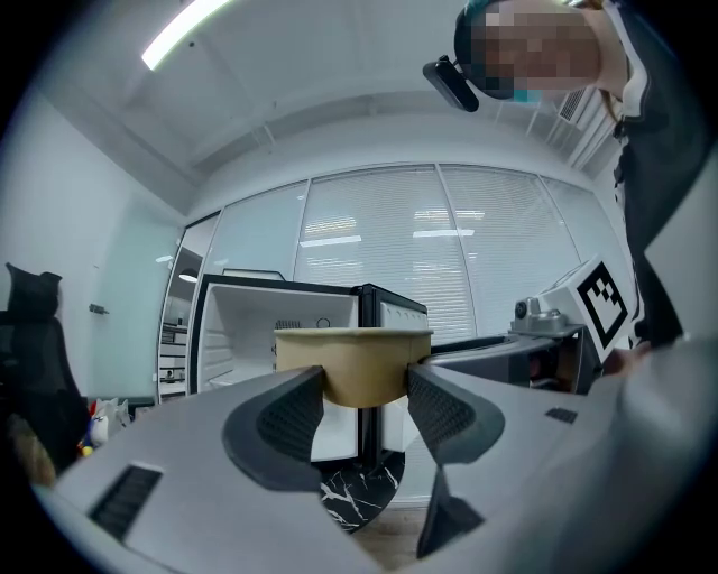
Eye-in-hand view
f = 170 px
> what is distance of the open fridge located at [265, 325] to the camera
[a] 261 mm
[b] 526 mm
[c] 130 mm
[d] 64 mm
[b] 526 mm
> what is distance of the spot at [365, 210] to the camera
[a] 1778 mm
[b] 2762 mm
[c] 1144 mm
[c] 1144 mm
> what is distance of the spot at [359, 334] to the camera
[a] 57 mm
[b] 89 mm
[b] 89 mm
> what is distance of the spot at [256, 248] to the camera
[a] 341 mm
[b] 2306 mm
[c] 645 mm
[d] 1220 mm
[d] 1220 mm
> what is distance of the spot at [432, 195] to the camera
[a] 1089 mm
[b] 646 mm
[a] 1089 mm
